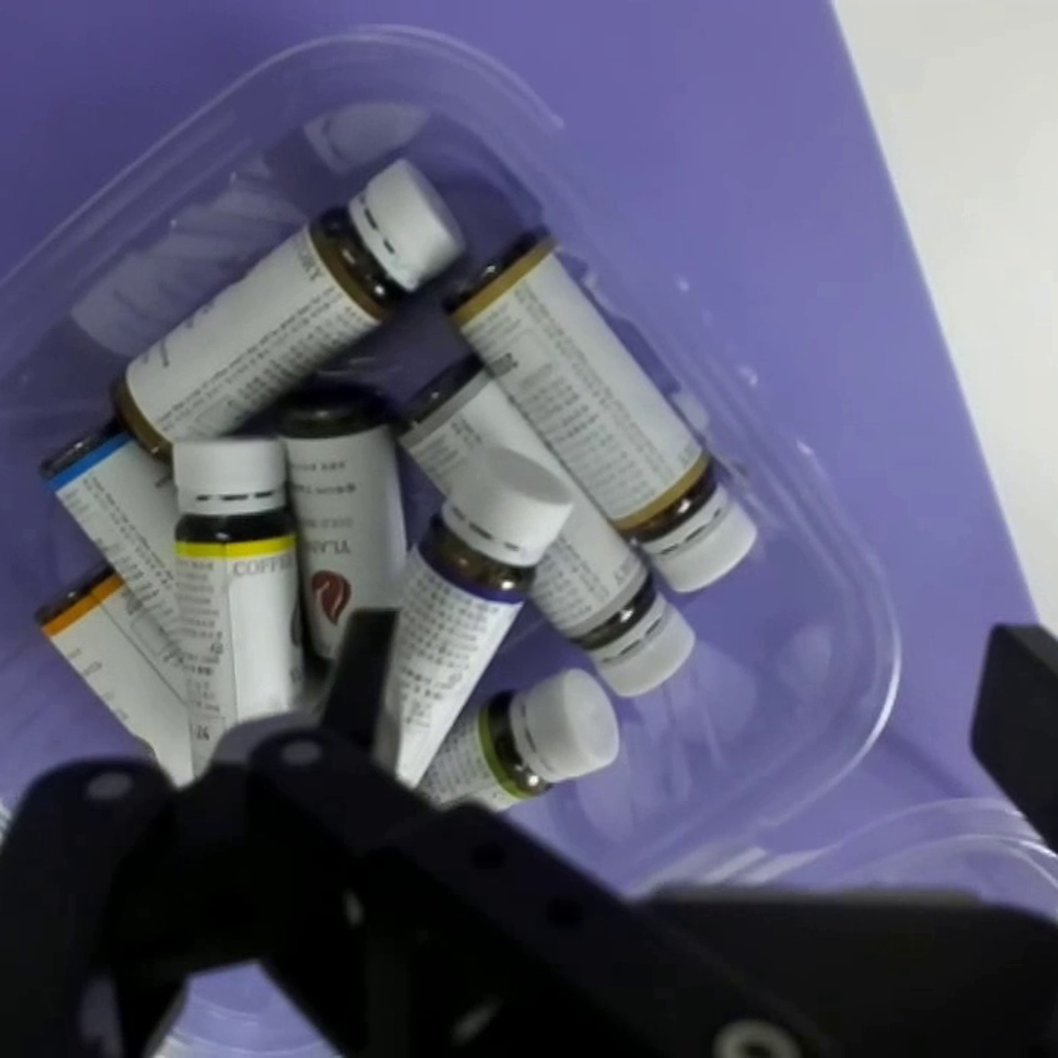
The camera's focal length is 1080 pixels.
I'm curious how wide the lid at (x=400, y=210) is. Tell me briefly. Probably around 0.021 m.
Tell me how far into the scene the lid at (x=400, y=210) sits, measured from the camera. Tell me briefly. Roughly 0.200 m.
